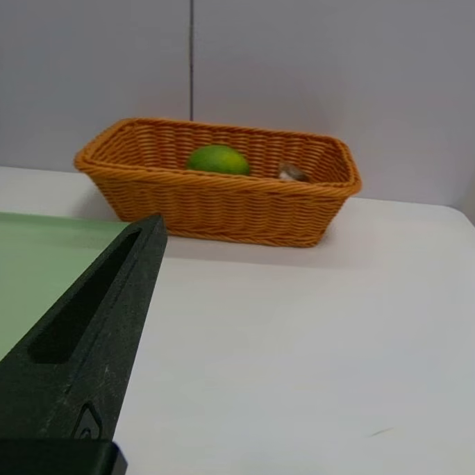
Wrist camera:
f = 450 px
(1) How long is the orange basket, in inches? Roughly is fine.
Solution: 10 in.
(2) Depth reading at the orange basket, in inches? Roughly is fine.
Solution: 18 in.
